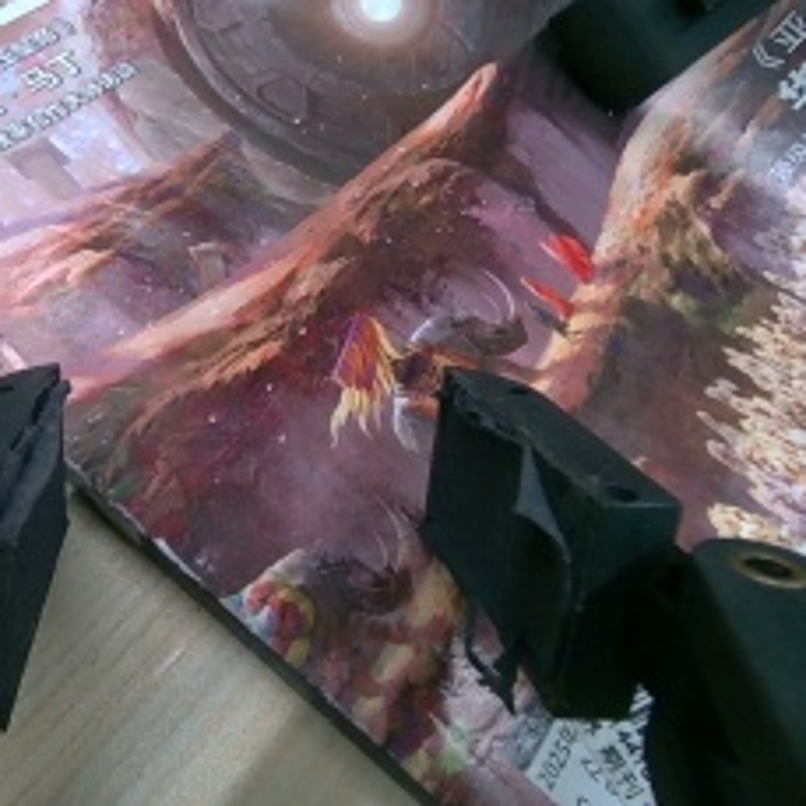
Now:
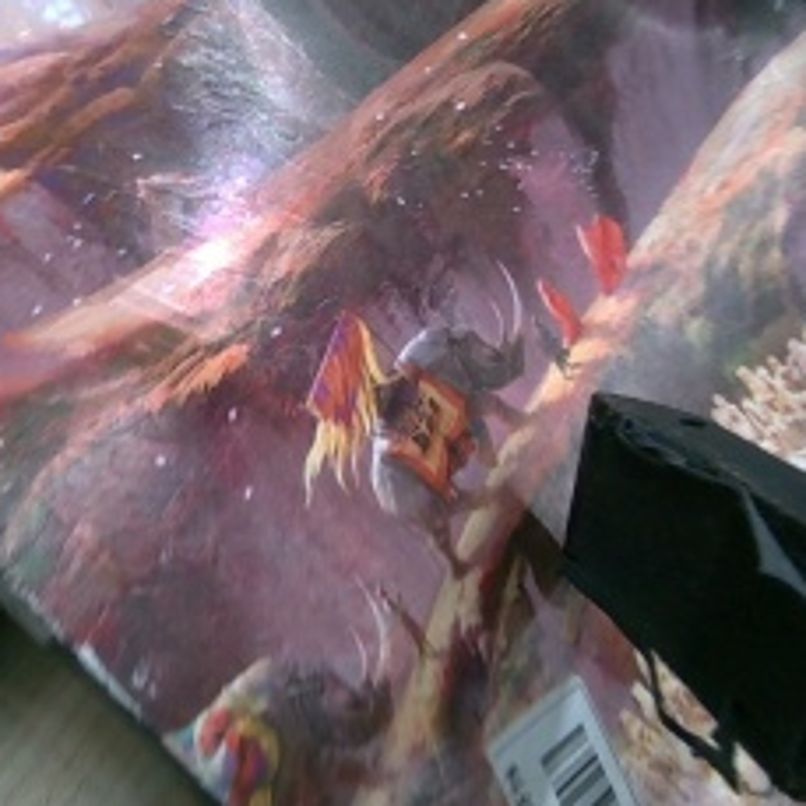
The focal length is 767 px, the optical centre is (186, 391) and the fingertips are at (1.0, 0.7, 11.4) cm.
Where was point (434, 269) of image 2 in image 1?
[514, 114]
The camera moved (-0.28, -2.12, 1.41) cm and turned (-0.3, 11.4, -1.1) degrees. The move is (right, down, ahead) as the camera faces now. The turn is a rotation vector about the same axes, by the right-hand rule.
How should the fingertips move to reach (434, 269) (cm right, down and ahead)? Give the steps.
In image 1: (514, 114)
Lens distortion: small
With the camera's turn undone = (514, 114) rotated by (0.3, -11.4, 1.1) degrees = (351, 131)
Disparity in y = 131 - 269 = -138 px
Pixels from centre = 131 - 391 = -260 px
Depth = (focal length · move down - pixels from centre · move ahead) / disparity = (767 · (-2.12) - (-260) · 1.41) / (-138) = (-1626.04 - (-366.6)) / (-138) = -1259.44 / (-138) = 9.1 cm
Right of the camera = (x - centre x) · depth / focal length = (434 - 186) · 9.1 / 767 = 2.9 cm
Down from the camera = (y - centre y) · depth / focal length = (269 - 391) · 9.1 / 767 = -1.4 cm
From the fingertips = (right, down, depth) - fingertips = (2.9, -1.4, 9.1) - (1.0, 0.7, 11.4) = (1.9, -2.1, -2.3) cm
Is that point where the fingertips would close? no
